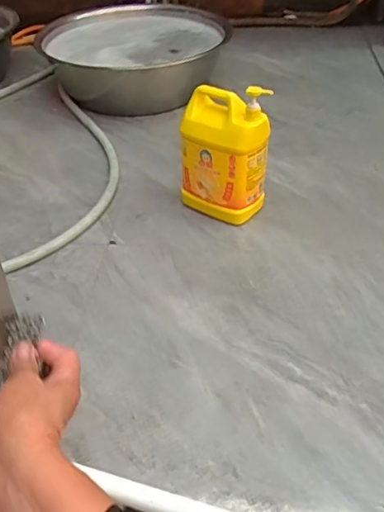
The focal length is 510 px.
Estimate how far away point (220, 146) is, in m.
1.14
